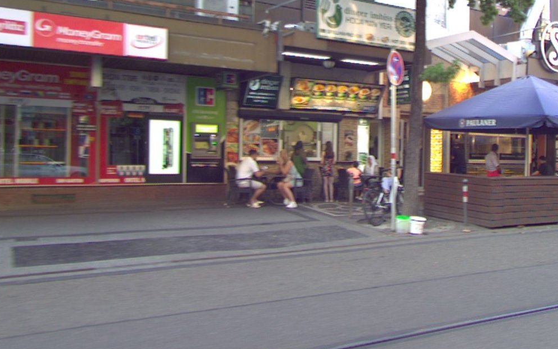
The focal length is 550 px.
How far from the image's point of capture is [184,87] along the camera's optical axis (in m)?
13.3

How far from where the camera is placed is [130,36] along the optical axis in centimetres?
1016

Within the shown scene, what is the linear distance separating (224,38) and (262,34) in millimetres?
846

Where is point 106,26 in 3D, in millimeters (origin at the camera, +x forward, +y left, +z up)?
(9998, 3019, 2510)

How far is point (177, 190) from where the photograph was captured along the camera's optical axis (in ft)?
43.9

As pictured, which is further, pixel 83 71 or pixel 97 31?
pixel 83 71

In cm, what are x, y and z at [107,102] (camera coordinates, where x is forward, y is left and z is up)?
(1259, 377, 153)

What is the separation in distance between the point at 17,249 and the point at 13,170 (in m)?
6.49

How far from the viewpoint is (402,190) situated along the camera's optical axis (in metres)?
11.2

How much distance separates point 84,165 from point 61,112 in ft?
4.13

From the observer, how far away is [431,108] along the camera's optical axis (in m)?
16.6

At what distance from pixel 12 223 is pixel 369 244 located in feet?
20.0

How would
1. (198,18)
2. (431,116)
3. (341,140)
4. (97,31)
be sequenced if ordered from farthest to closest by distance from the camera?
(341,140)
(431,116)
(198,18)
(97,31)

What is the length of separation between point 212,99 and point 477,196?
261 inches

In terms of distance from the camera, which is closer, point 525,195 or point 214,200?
point 525,195

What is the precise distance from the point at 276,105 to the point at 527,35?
896 cm

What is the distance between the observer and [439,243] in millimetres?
8767

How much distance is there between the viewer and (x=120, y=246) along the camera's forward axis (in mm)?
8431

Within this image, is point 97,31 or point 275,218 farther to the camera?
point 275,218

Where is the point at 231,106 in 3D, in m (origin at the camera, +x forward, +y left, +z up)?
(13.81, 1.15, 1.62)

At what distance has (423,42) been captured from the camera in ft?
44.7

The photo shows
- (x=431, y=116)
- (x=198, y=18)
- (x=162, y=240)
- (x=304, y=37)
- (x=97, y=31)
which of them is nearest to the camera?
(x=162, y=240)

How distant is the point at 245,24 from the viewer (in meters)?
11.6
